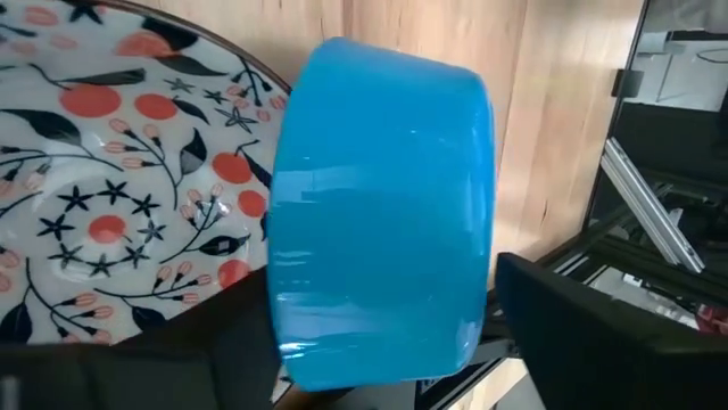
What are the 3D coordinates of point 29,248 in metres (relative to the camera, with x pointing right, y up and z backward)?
(-0.094, -0.011, -0.102)

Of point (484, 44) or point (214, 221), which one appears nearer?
point (214, 221)

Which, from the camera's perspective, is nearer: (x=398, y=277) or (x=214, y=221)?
(x=398, y=277)

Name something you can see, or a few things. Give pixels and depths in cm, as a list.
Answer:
- floral bowl [102,195]: 11.0 cm

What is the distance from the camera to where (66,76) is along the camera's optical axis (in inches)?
3.18

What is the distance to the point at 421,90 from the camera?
0.086m

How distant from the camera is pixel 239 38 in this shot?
0.128 metres

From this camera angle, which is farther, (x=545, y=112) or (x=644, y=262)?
(x=644, y=262)

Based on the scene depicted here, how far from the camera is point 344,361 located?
0.286 ft

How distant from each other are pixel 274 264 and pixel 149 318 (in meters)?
0.075

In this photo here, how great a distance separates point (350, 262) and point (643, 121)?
253.2 cm

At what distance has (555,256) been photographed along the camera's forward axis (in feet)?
1.241

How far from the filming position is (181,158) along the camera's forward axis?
0.377ft

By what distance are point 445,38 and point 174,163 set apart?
0.147m

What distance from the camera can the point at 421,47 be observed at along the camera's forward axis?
0.183 meters

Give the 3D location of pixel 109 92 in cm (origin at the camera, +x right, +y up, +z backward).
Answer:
(-6.4, 2.9, -9.1)

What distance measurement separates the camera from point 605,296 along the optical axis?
0.076 metres

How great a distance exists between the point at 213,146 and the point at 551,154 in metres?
0.284
